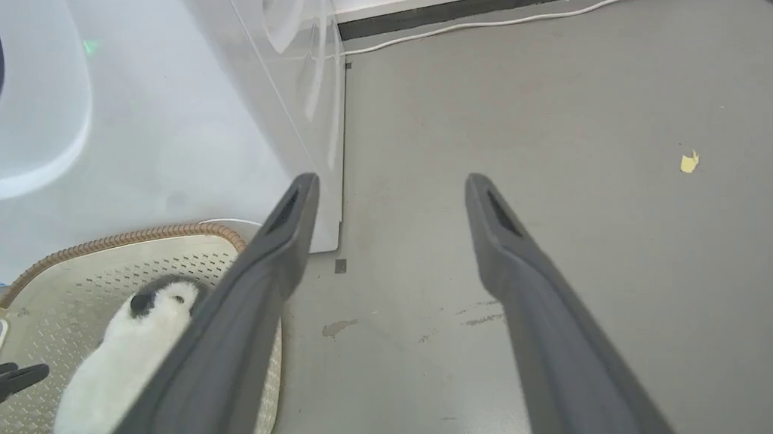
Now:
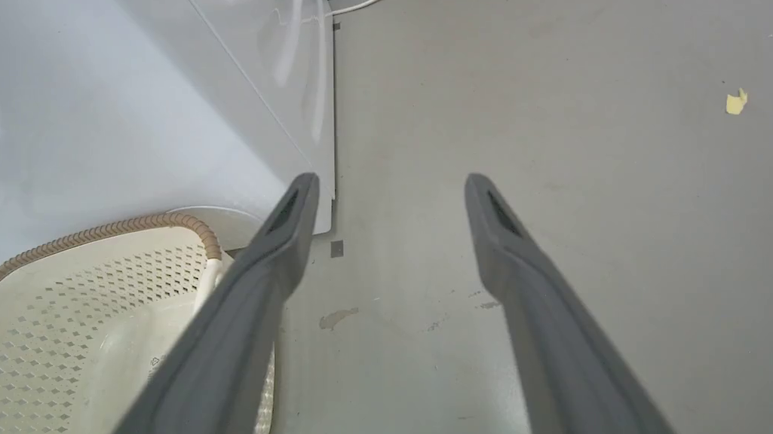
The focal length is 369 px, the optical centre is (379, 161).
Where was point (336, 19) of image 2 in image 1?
[348, 59]
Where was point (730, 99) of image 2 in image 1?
[684, 159]
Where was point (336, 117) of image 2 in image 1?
[345, 147]
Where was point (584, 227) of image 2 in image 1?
[556, 260]
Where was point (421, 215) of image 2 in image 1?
[418, 241]
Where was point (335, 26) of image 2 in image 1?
[347, 65]
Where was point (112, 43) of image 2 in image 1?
[203, 89]
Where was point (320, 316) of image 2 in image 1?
[323, 325]
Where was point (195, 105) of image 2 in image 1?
[253, 138]
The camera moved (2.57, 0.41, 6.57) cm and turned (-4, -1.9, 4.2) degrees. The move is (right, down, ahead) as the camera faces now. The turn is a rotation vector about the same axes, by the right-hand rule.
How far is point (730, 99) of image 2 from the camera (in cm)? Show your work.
Same point in image 1: (684, 159)
Lens distortion: too large to triangulate
Depth ≈ 42.5 cm
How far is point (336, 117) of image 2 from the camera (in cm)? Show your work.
Same point in image 1: (345, 147)
Lens distortion: small
With the camera's turn undone = (345, 147) rotated by (4, 1.9, -4.2) degrees = (355, 123)
Shift in x = 355 − 336 = 19 px
Pixels from centre = 355 − 379 = -24 px
Depth = (focal length × move right − pixels from centre × move ahead) ÷ shift = (369 × 2.57 − (-24) × 6.57) ÷ 19 = (948.33 − (-157.68)) ÷ 19 = 1106.01 ÷ 19 = 58.2 cm
